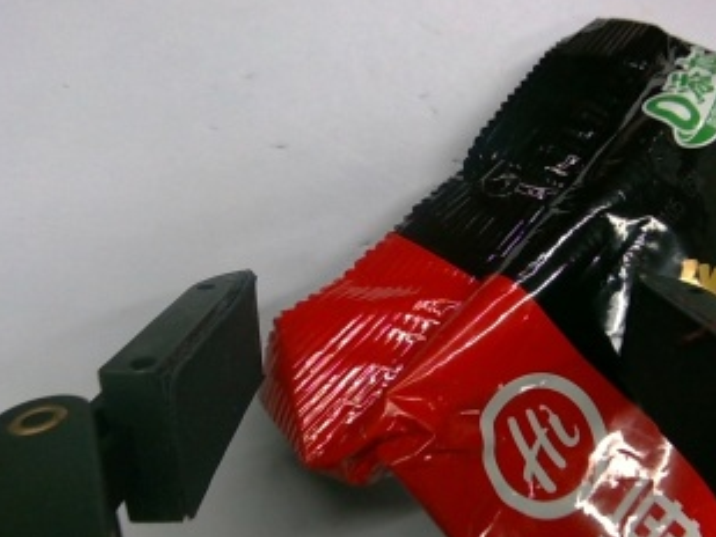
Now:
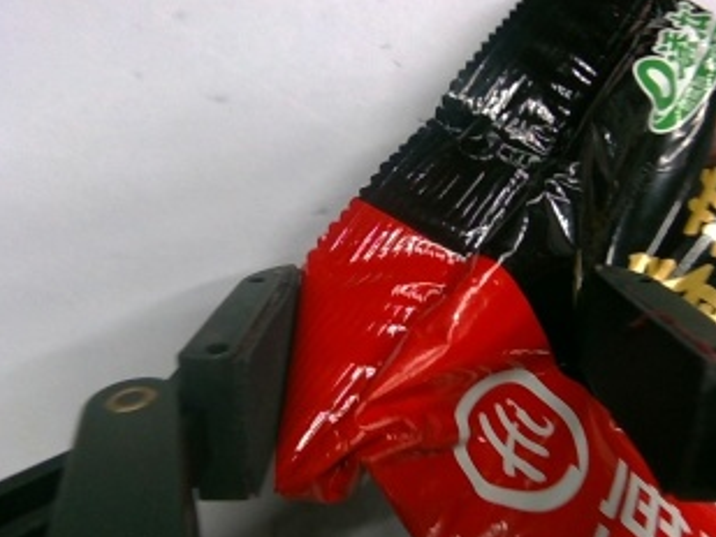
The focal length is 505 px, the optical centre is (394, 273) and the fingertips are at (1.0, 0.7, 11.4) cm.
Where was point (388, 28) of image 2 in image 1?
[426, 80]
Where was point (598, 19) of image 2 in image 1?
[611, 70]
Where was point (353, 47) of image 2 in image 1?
[395, 98]
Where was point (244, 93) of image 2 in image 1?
[301, 141]
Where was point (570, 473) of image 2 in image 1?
[583, 484]
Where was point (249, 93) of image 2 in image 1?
[305, 141]
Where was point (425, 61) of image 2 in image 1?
[459, 107]
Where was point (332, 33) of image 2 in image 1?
[377, 86]
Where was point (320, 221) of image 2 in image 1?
[362, 250]
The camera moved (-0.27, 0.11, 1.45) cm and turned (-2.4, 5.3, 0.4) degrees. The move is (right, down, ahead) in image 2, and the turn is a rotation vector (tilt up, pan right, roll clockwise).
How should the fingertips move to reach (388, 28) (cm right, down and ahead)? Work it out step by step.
Same point in image 1: (426, 80)
Lens distortion: small
Corrected for the turn = (426, 80) rotated by (2.4, -5.3, -0.4) degrees = (378, 56)
Disparity in y = 56 − 28 = 28 px
Pixels from centre = 56 − 273 = -217 px
Depth = (focal length × move down − pixels from centre × move ahead) ÷ disparity = (505 × 0.11 − (-217) × 1.45) ÷ 28 = (55.55 − (-314.65)) ÷ 28 = 370.2 ÷ 28 = 13.2 cm
Right of the camera = (x − centre x) × depth ÷ focal length = (388 − 394) × 13.2 ÷ 505 = -0.2 cm
Down from the camera = (y − centre y) × depth ÷ focal length = (28 − 273) × 13.2 ÷ 505 = -6.4 cm
Offset = (right, down, depth) − fingertips = (-0.2, -6.4, 13.2) − (1.0, 0.7, 11.4) = (-1.2, -7.1, 1.8) cm
Between the fingers? no
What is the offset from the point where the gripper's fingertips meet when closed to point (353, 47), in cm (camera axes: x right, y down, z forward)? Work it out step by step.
Same point in image 1: (395, 98)
Lens distortion: small
Corrected for the turn = (395, 98) rotated by (2.4, -5.3, -0.4) degrees = (346, 73)
Disparity in y = 73 − 47 = 26 px
Pixels from centre = 73 − 273 = -200 px
Depth = (focal length × move down − pixels from centre × move ahead) ÷ disparity = (505 × 0.11 − (-200) × 1.45) ÷ 26 = (55.55 − (-290)) ÷ 26 = 345.55 ÷ 26 = 13.3 cm
Right of the camera = (x − centre x) × depth ÷ focal length = (353 − 394) × 13.3 ÷ 505 = -1.1 cm
Down from the camera = (y − centre y) × depth ÷ focal length = (47 − 273) × 13.3 ÷ 505 = -6.0 cm
Offset = (right, down, depth) − fingertips = (-1.1, -6.0, 13.3) − (1.0, 0.7, 11.4) = (-2.1, -6.7, 1.9) cm
Between the fingers? no
